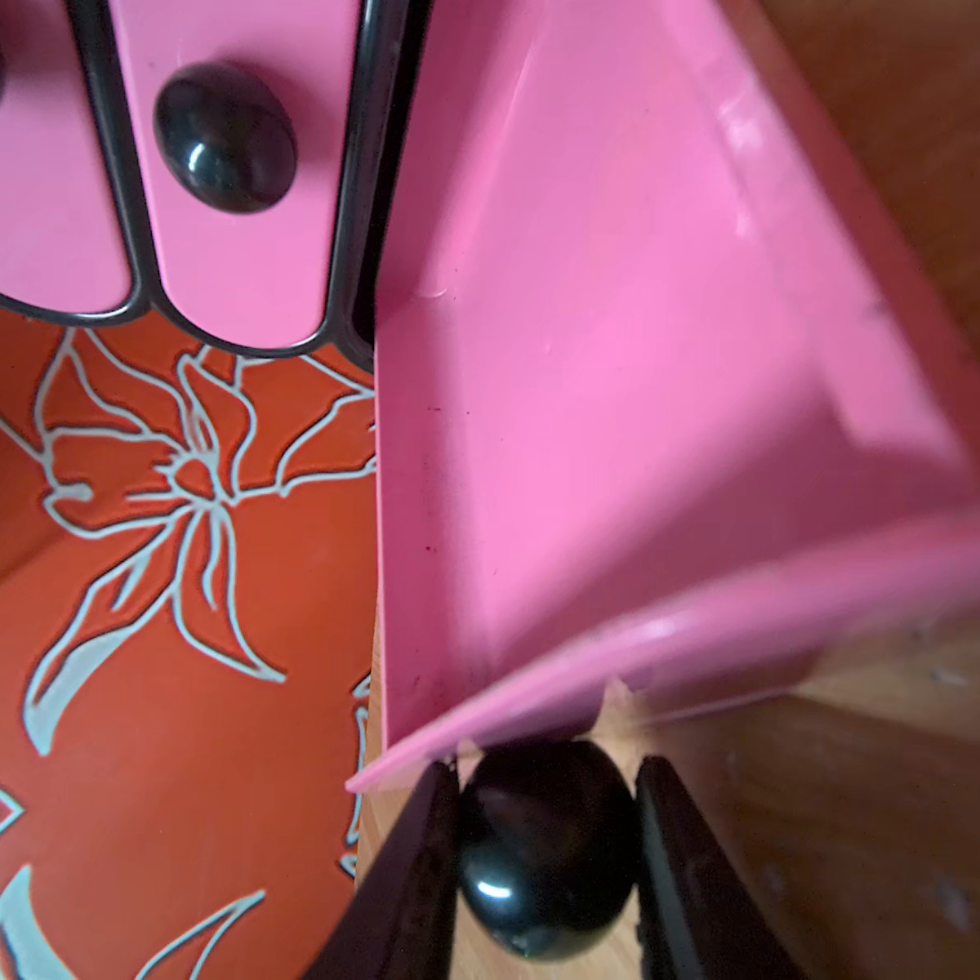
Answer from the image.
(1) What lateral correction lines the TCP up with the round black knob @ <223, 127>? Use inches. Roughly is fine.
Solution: 3 to the left
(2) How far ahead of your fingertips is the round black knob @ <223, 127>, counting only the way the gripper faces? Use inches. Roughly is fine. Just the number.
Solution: 3
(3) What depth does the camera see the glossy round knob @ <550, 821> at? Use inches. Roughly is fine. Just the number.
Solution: 3
